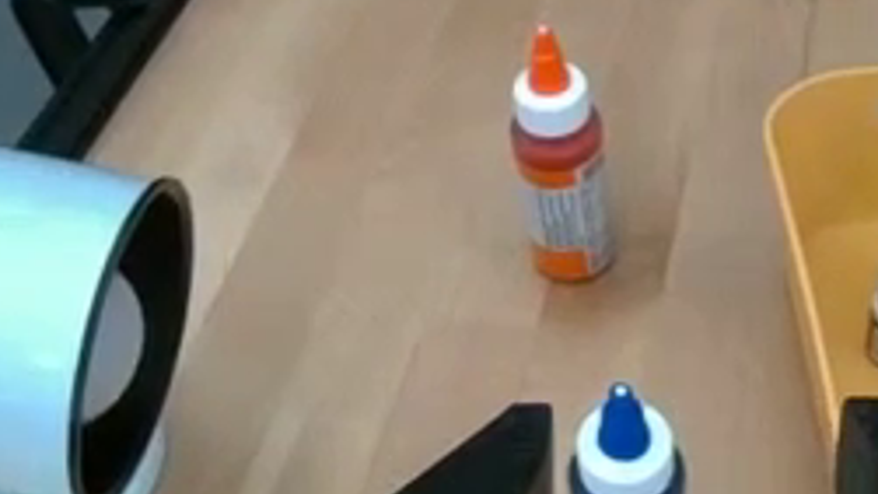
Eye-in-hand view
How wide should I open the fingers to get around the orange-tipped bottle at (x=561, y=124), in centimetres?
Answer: Around 3 centimetres.
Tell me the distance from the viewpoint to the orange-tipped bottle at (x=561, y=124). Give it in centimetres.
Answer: Around 42 centimetres.
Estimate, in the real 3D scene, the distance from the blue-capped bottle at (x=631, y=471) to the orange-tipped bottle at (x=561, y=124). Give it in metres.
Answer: Around 0.15 metres.
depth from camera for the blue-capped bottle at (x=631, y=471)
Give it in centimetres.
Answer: Around 31 centimetres.
